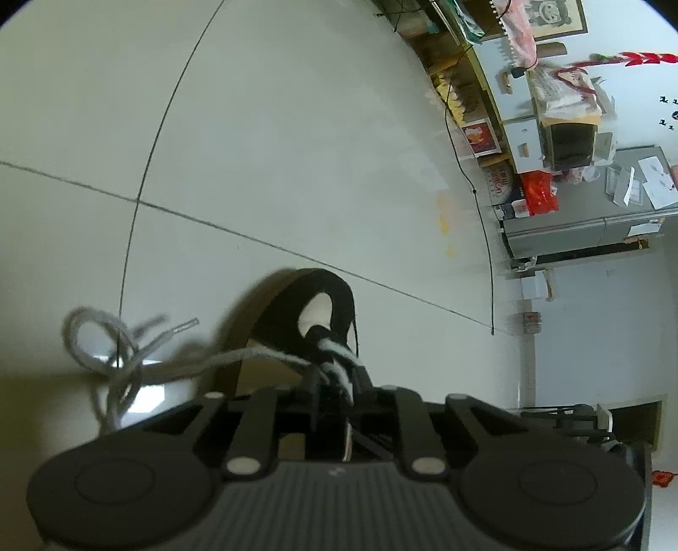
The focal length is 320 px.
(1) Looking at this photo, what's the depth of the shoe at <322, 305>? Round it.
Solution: 22 centimeters
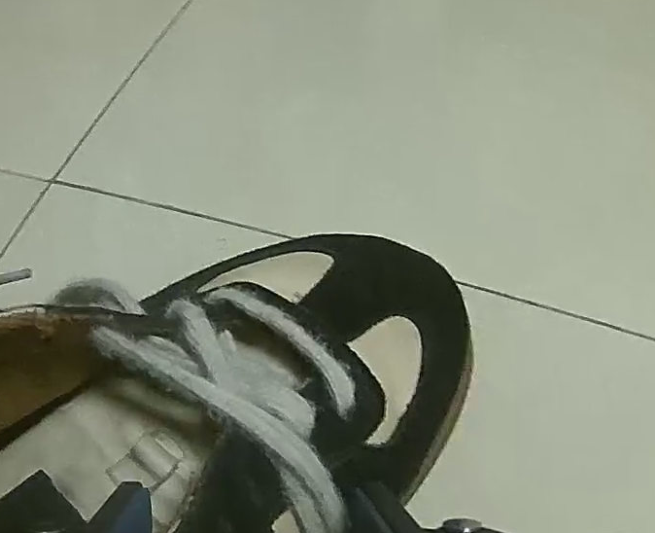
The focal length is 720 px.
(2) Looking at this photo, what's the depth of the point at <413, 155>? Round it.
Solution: 34 centimeters
